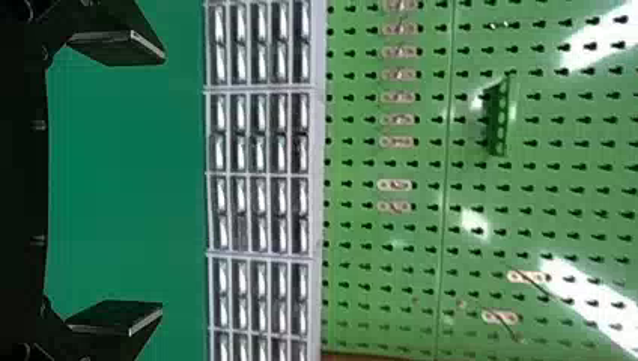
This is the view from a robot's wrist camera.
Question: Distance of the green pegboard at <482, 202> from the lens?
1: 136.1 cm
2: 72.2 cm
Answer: 2

